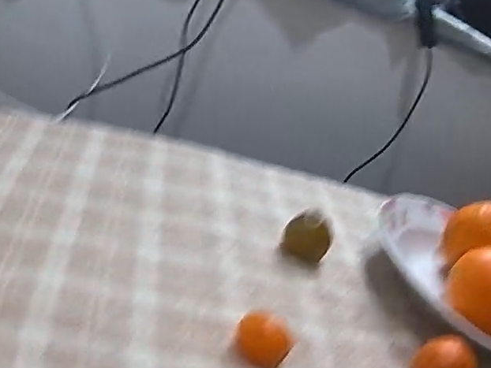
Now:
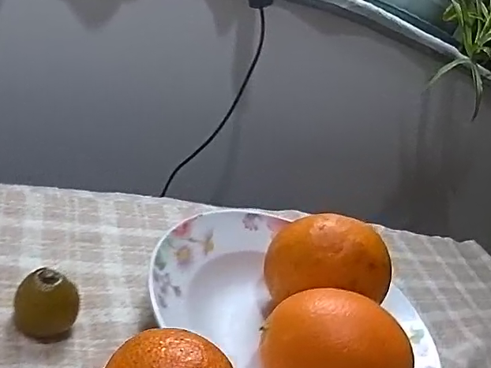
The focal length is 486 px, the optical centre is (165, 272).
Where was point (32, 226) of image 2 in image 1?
[274, 191]
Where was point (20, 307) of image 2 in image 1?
[291, 237]
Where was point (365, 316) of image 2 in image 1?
out of view
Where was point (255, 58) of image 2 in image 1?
[421, 90]
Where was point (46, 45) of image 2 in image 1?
[259, 57]
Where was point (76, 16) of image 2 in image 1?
[284, 36]
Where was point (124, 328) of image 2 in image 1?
[352, 267]
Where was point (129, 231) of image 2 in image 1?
[339, 206]
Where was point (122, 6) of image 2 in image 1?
[321, 34]
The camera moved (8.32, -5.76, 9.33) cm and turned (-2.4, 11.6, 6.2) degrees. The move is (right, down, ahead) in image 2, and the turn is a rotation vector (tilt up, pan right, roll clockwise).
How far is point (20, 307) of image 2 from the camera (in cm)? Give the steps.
Match in image 1: (291, 237)
Lens distortion: too large to triangulate
Depth by eye ≈ 21.8 cm
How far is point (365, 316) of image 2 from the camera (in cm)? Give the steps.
Match in image 1: out of view, so can't triangulate
Depth by eye ≈ 20.1 cm
